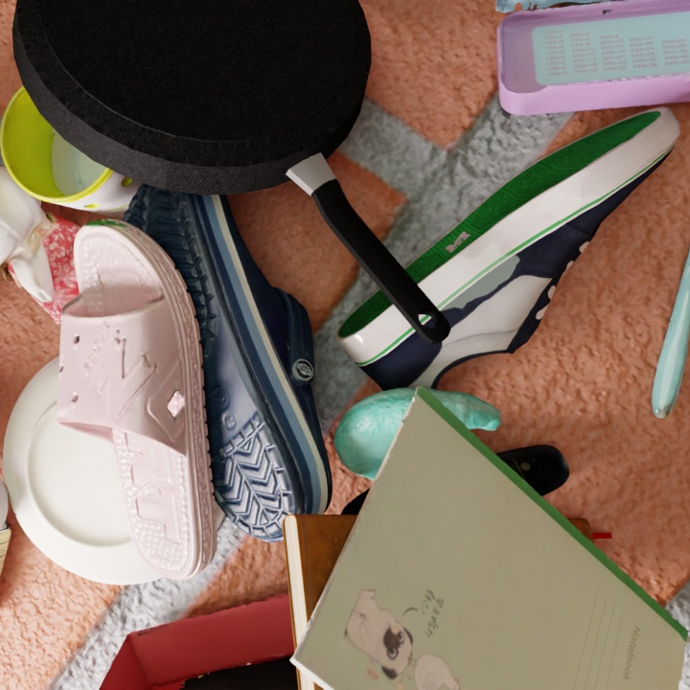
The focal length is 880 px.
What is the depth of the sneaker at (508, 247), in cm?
54.8
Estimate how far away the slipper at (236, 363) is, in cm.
58.6
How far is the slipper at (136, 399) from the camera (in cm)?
55.4
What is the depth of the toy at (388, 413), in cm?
55.8
